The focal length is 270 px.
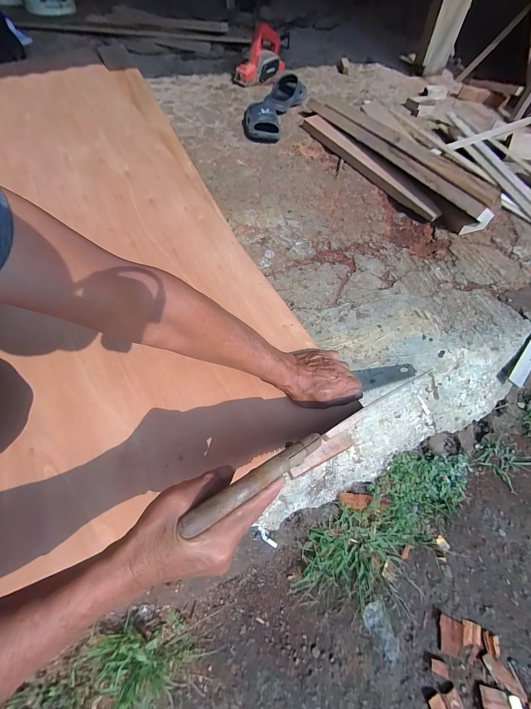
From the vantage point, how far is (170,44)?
138.3cm

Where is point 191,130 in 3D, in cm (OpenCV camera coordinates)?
(-27.8, -84.1, 101.7)

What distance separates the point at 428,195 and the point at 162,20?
66.04 inches

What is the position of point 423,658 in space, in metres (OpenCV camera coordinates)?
(0.256, 0.491, 0.437)

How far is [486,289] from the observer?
69.3 centimetres

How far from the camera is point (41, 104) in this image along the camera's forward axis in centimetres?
93.6

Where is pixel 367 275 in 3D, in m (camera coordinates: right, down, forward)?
(0.266, -0.206, 0.702)

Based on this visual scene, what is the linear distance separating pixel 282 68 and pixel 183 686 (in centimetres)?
205.7

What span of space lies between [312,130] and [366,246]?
628 millimetres

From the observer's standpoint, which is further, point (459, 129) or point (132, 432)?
point (459, 129)

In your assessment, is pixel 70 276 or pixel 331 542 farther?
pixel 331 542

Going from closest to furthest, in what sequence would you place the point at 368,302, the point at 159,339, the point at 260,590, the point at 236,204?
the point at 159,339
the point at 260,590
the point at 368,302
the point at 236,204

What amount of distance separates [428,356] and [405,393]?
109 millimetres

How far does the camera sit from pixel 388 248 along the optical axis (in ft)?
2.508

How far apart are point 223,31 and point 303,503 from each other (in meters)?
2.076

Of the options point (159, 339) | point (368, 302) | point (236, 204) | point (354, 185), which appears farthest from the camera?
point (354, 185)

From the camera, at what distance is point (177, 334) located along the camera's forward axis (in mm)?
293

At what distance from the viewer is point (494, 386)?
1.986ft

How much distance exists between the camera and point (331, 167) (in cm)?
96.4

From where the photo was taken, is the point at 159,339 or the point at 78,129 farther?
the point at 78,129

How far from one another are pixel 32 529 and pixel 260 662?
0.402m

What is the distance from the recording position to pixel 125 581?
0.220 metres

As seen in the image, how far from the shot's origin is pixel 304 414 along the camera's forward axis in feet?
1.430
